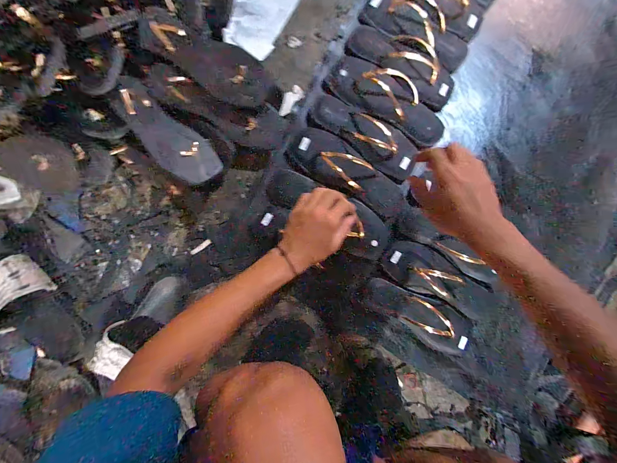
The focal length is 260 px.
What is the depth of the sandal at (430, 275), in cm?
54.5
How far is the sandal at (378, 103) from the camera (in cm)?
54.8
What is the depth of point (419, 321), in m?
0.518
